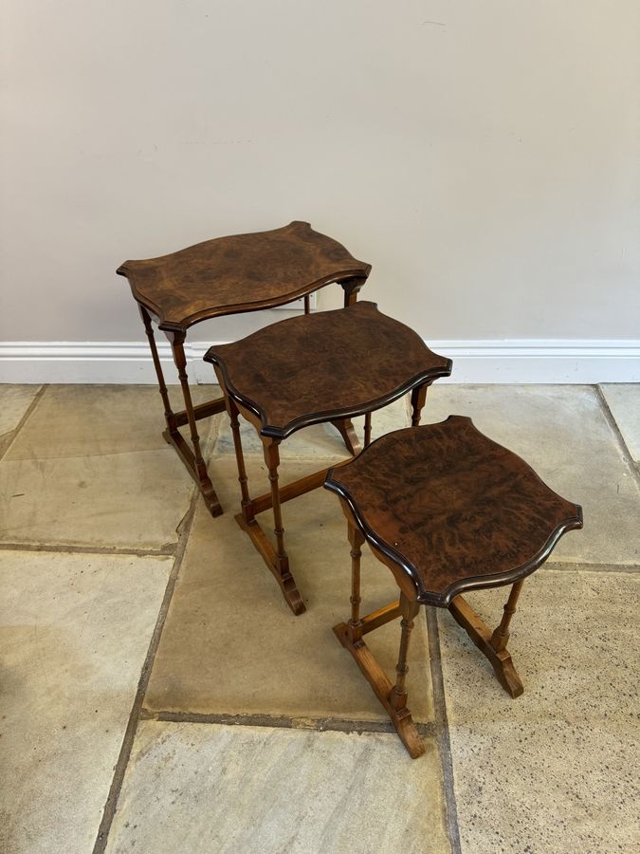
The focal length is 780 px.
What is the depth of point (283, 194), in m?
1.829
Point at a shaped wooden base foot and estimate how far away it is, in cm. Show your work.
Location: (381, 688)
Edges: (343, 623), (421, 754)
Span in pixels = sqrt((421 - 343)^2 + (754 - 623)^2) = 152 px
Real span: about 26.3 cm
Depth = focal length * real span / span in pixels = 780 * 26.3 / 152 = 135.0 cm
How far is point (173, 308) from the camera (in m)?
1.469
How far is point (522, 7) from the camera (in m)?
1.578
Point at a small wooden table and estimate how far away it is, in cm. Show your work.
Location: (445, 541)
Edges: (405, 746), (470, 421)
Span in pixels = sqrt((470 - 405)^2 + (746 - 421)^2) = 331 px
Real span: about 50.4 cm
Depth = focal length * real span / span in pixels = 780 * 50.4 / 331 = 118.8 cm
